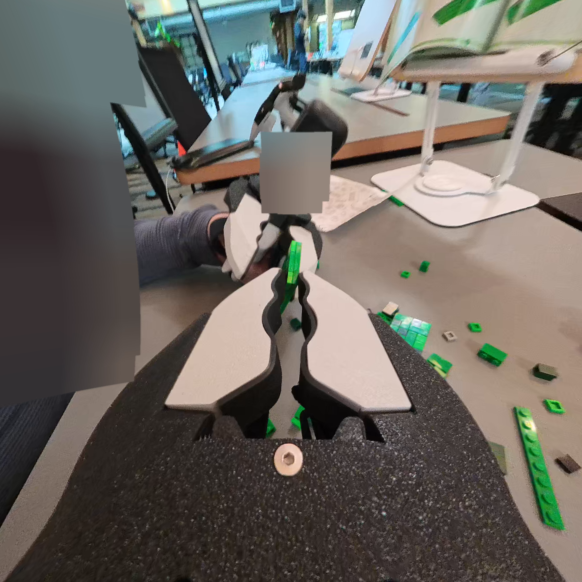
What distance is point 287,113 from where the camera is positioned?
1.867ft

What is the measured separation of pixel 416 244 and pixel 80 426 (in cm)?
40.6

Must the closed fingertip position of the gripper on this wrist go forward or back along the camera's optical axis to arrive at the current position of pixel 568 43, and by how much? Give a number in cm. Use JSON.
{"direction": "forward", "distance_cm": 8.7}

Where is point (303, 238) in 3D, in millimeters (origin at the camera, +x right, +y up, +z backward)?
(11, 48, -222)

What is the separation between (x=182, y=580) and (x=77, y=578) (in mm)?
15

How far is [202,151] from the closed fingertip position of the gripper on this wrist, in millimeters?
582

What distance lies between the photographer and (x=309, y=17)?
16.355 ft

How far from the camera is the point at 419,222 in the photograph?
0.361 metres

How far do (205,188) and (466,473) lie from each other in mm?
706

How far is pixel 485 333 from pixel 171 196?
2782 mm

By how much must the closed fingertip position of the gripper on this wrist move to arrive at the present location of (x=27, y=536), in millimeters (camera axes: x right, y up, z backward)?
(-172, -169, -16)

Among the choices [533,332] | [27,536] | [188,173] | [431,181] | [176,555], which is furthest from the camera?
[188,173]

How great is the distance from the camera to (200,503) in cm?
4.3

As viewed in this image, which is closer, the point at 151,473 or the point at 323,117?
the point at 151,473

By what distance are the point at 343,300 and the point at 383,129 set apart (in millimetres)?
637

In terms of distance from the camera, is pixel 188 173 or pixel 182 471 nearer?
pixel 182 471

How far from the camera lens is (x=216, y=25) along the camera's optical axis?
4548 millimetres

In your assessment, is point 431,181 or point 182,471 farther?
point 431,181

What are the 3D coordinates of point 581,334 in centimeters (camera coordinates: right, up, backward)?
(24.7, -3.7, -20.8)

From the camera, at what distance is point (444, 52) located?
1.031 feet

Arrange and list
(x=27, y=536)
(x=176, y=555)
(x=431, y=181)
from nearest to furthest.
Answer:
(x=176, y=555) < (x=27, y=536) < (x=431, y=181)

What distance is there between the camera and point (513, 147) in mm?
328

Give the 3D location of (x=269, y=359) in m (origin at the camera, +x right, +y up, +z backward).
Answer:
(-0.007, -0.021, -0.075)

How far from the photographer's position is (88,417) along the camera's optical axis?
212 millimetres

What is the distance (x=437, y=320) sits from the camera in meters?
0.237

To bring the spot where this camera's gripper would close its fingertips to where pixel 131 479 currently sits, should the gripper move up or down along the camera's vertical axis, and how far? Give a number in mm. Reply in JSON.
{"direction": "down", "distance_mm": 46}

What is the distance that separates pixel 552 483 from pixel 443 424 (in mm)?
168
